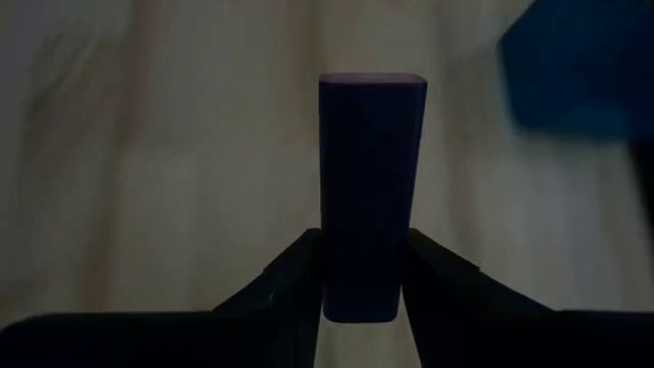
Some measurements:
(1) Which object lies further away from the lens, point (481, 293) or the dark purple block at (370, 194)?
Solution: The dark purple block at (370, 194) is the farther one.
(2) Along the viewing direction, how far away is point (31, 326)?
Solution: About 3.5 centimeters.
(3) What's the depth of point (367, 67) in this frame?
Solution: 28.0 centimeters, roughly.
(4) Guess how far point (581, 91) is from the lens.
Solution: It's roughly 27.7 centimeters from the lens.
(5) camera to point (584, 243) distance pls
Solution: Its depth is about 33.0 centimeters.
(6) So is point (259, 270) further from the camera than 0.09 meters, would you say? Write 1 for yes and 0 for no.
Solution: 1
